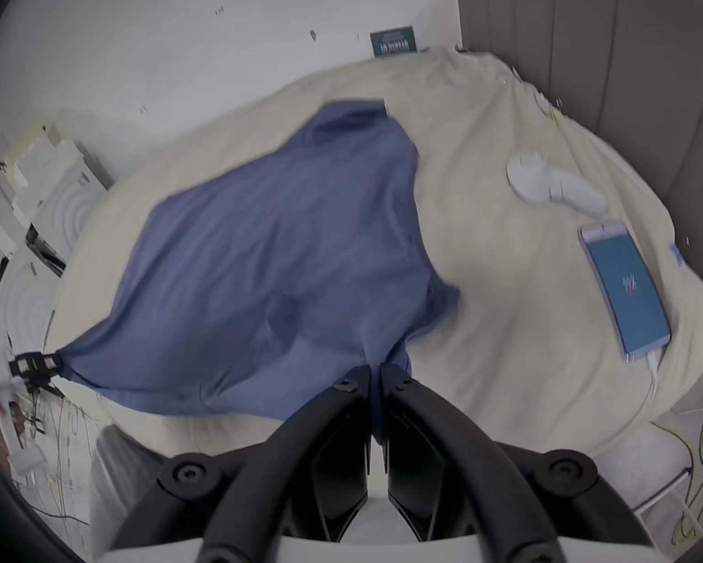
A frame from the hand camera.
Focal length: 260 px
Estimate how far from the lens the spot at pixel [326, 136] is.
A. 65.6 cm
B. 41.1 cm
B. 41.1 cm
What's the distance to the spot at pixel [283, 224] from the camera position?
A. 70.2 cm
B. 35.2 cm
B. 35.2 cm
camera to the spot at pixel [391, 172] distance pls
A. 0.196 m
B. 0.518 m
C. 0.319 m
C. 0.319 m
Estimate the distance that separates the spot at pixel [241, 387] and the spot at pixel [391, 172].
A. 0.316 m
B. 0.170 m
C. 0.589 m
A. 0.316 m
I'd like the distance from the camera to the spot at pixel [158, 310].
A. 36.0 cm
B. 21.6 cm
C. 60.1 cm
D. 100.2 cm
A. 36.0 cm
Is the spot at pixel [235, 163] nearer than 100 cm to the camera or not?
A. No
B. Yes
B. Yes
